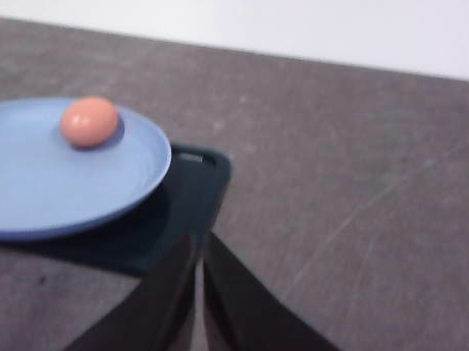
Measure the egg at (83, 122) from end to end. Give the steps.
Real size ≈ 4.9 cm
Edge pixels: (60, 122), (117, 122)
Apparent size = 117 - 60 = 57 px
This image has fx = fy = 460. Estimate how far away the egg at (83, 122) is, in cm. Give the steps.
Depth = focal length · real size / apparent size = 460 · 4.9 / 57 = 39.5 cm
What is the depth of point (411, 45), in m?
0.681
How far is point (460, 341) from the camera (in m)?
0.271
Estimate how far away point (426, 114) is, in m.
0.563
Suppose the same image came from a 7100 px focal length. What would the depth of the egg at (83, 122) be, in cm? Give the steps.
Depth = focal length · real size / apparent size = 7100 · 4.9 / 57 = 610.4 cm
